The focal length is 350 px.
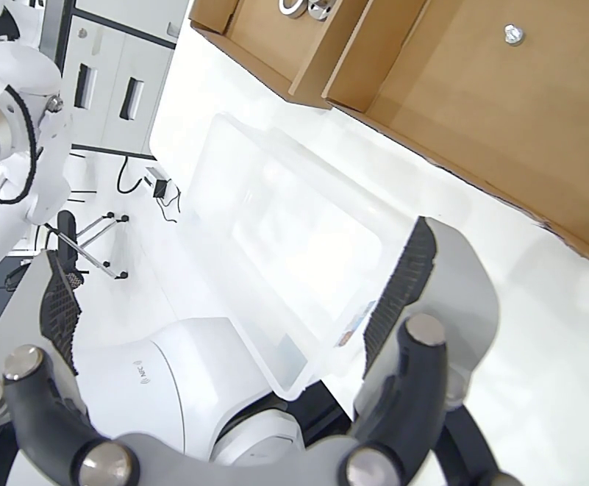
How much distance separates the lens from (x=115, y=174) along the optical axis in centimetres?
306.9

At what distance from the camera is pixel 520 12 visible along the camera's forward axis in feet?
0.97

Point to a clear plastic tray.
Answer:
(298,211)

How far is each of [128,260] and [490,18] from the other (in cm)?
326.5

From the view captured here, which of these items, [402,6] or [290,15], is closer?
[402,6]

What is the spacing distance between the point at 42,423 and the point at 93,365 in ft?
1.47

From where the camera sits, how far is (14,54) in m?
0.30

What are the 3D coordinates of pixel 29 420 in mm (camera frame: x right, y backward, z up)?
(-50, -59, -34)

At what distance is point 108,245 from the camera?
3.38 m

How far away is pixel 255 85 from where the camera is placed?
20.95 inches

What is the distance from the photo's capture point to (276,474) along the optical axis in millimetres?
59

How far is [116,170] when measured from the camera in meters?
3.03

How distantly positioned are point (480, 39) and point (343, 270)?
26.0 centimetres

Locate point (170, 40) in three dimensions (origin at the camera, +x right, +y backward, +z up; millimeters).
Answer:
(-344, -900, 550)

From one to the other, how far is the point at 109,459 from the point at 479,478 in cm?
7.2

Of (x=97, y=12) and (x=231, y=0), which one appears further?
(x=97, y=12)

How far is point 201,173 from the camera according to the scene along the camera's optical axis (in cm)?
46.9
